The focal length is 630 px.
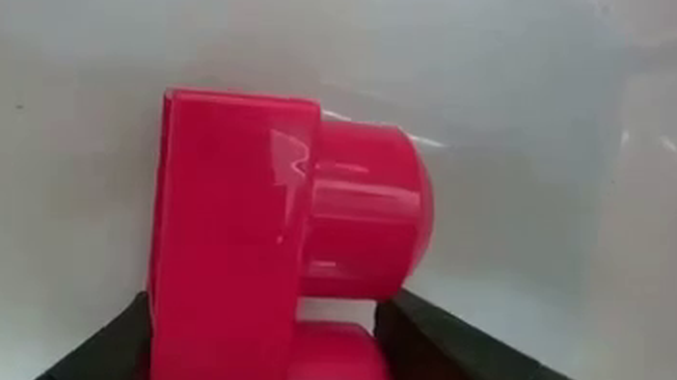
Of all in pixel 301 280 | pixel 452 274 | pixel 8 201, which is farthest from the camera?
pixel 452 274

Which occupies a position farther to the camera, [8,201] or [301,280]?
[8,201]

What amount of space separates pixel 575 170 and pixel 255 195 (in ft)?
0.257

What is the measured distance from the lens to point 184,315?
3.14 inches

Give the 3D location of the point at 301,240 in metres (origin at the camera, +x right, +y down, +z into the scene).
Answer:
(-0.005, 0.007, 0.085)

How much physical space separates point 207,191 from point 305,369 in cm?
3.0

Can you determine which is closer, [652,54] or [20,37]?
[20,37]

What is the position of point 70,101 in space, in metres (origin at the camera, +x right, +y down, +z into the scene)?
(-0.050, -0.017, 0.113)

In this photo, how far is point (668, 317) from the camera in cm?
14.5

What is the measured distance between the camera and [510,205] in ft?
0.439

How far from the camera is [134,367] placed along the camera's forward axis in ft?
0.241

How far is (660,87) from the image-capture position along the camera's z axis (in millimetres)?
136

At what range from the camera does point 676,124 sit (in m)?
0.138

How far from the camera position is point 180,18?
115mm

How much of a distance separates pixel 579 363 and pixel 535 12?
7.3 centimetres

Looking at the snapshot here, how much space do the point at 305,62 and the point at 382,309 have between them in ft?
0.157

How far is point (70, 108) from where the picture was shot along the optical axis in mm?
113

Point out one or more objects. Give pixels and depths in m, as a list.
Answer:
- red two-stud brick (267, 263): 0.083 m
- flat underside (172, 328): 0.079 m
